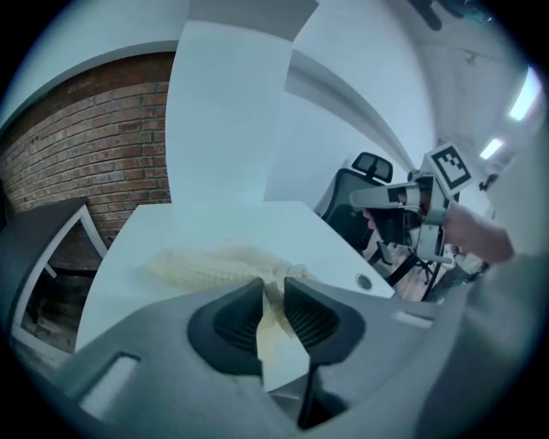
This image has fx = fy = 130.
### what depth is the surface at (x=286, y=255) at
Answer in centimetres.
35.2 centimetres

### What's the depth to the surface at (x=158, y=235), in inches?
11.9 inches

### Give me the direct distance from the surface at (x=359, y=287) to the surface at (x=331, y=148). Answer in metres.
0.919 metres

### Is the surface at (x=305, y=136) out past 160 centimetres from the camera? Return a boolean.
false

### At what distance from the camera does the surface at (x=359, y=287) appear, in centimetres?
30.2 centimetres

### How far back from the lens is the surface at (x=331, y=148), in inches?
33.9 inches

